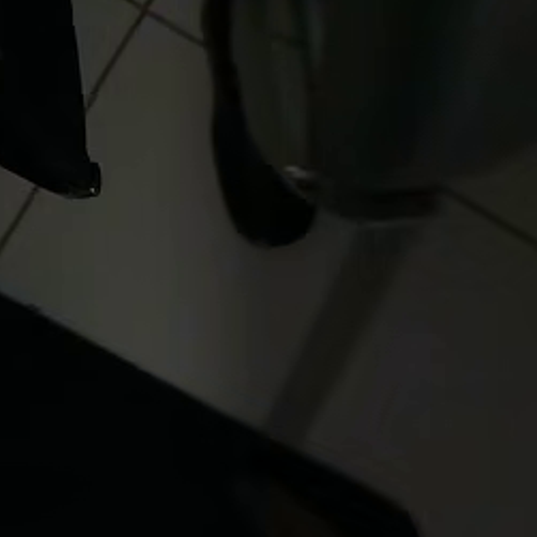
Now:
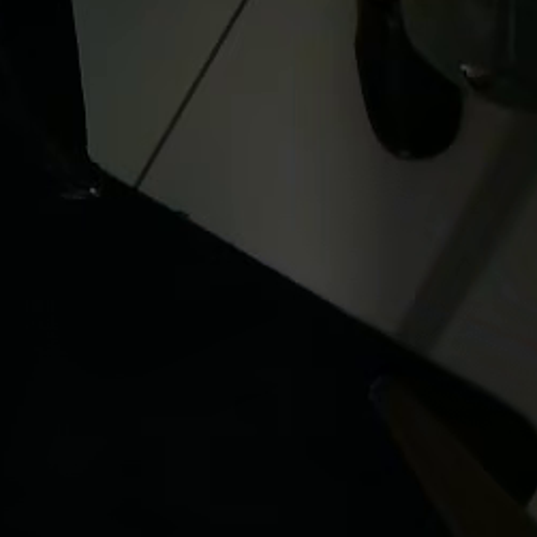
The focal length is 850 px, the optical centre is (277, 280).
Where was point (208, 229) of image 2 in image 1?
[61, 324]
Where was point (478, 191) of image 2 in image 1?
[340, 277]
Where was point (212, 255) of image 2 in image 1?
[67, 351]
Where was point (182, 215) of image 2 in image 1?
[33, 309]
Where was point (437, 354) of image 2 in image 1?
[307, 446]
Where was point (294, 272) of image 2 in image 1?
[155, 367]
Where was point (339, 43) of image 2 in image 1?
[195, 131]
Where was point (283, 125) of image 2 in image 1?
[140, 213]
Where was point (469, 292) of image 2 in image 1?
[336, 380]
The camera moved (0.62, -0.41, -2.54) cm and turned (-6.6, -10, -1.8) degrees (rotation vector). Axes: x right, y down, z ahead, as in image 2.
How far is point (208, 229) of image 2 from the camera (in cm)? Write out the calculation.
In image 1: (61, 324)
Lens distortion: small
Corrected for the turn = (61, 324) rotated by (6.6, 10, 1.8) degrees = (214, 222)
Shift in y = 222 − 229 = -7 px, too small to triangulate
Depth by eye ≈ 63.9 cm
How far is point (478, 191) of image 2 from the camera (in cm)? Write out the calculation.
In image 1: (340, 277)
Lens distortion: small
Corrected for the turn = (340, 277) rotated by (6.6, 10, 1.8) degrees = (495, 181)
Shift in x = 495 − 478 = 17 px
Pixels from centre = 495 − 277 = 218 px
Depth = (focal length × move right − pixels from centre × move ahead) / shift = (850 × 0.62 − 218 × (-2.54)) / 17 = (527 − (-553.72)) / 17 = 1080.72 / 17 = 63.6 cm
